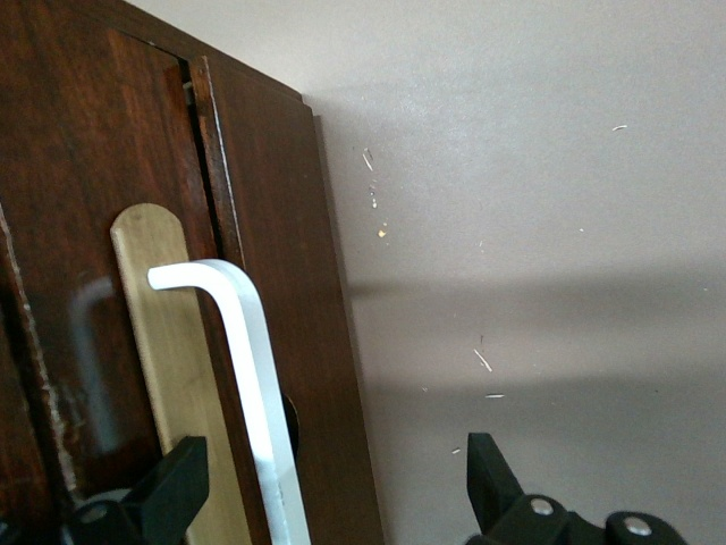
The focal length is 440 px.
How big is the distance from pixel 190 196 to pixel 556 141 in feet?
0.624

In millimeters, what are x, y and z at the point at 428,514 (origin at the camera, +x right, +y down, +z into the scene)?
(43, 164, 302)

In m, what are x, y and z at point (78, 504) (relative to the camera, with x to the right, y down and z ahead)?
(-0.074, 0.058, 0.111)

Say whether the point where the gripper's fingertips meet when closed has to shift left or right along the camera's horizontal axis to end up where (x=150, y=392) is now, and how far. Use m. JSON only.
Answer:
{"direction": "left", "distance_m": 0.056}

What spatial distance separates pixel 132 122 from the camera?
0.141 metres

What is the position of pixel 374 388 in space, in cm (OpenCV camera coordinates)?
(0.6, 7.5, 29.8)

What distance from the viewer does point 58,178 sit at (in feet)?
0.380

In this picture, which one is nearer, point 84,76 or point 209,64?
point 84,76

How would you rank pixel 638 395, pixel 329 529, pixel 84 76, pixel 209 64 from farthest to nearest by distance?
pixel 638 395
pixel 329 529
pixel 209 64
pixel 84 76

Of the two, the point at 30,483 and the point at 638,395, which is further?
the point at 638,395

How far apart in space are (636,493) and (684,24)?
0.835 feet

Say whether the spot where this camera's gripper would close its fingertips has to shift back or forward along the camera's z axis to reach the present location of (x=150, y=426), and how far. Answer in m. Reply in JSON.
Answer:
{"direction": "back", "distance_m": 0.030}

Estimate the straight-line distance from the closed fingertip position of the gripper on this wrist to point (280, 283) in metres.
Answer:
0.079

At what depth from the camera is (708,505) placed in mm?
247

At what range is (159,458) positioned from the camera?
13.5cm

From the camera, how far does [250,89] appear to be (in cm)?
19.9

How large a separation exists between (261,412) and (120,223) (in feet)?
0.233

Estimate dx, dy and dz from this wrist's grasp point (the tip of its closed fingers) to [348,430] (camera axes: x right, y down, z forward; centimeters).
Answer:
(0.0, 3.0, 10.1)

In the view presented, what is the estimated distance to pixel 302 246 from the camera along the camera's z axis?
0.765 ft

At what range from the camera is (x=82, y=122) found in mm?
125

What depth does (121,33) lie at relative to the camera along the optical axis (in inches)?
5.59

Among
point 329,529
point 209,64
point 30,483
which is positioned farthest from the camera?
point 329,529

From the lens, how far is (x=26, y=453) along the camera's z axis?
0.338 ft

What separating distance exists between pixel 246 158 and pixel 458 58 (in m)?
0.138

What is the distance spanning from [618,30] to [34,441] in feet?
0.946

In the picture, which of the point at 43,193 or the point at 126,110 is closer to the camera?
the point at 43,193

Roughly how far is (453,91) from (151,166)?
0.173 metres
